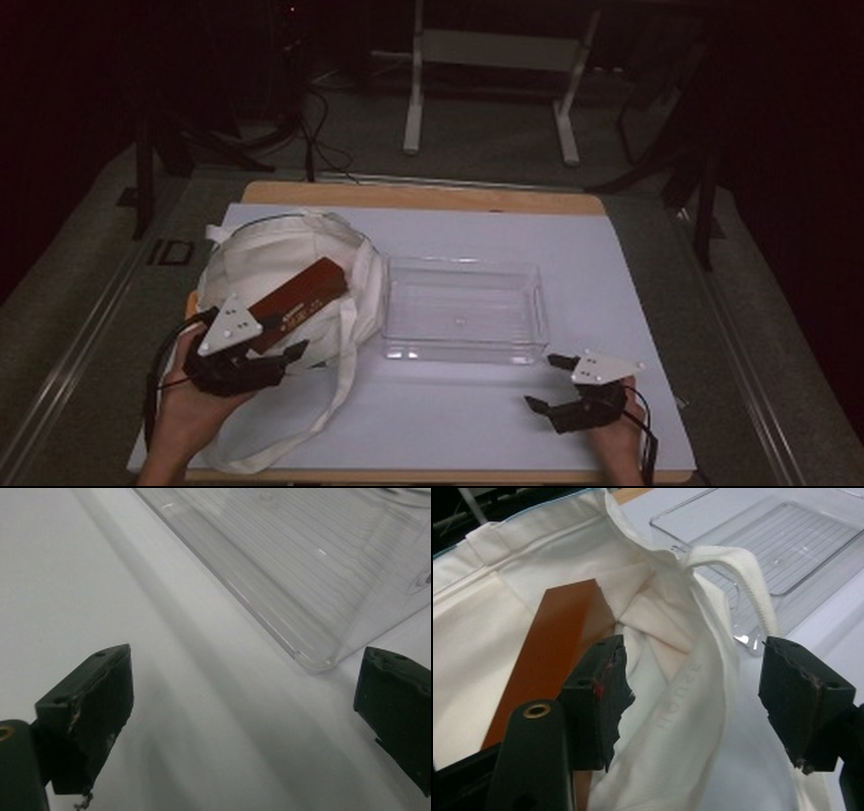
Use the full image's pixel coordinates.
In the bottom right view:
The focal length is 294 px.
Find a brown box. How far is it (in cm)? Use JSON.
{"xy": [549, 643], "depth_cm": 21.3}
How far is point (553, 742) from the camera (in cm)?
6.0
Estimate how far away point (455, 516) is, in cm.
155.2
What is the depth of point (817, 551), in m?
0.358
